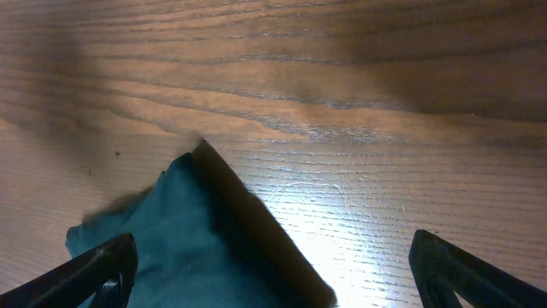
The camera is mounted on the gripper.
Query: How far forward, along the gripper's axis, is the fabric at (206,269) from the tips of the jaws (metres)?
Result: approximately 0.063 m
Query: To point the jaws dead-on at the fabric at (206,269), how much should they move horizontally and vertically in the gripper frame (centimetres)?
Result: 4.3 cm left; 7.5 cm down
